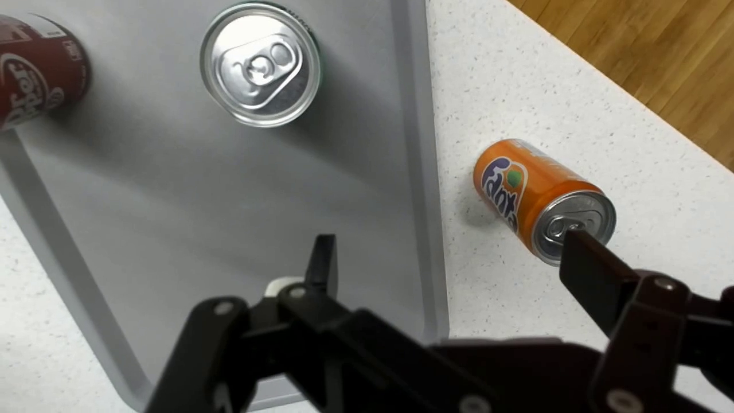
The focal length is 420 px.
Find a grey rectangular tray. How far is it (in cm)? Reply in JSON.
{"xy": [174, 202], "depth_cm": 32.0}
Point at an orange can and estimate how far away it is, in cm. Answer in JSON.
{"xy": [546, 201], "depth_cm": 24.9}
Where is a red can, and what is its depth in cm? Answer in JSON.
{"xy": [44, 63], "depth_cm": 22.6}
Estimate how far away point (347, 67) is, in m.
0.295
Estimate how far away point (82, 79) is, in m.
0.266
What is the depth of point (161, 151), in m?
0.302
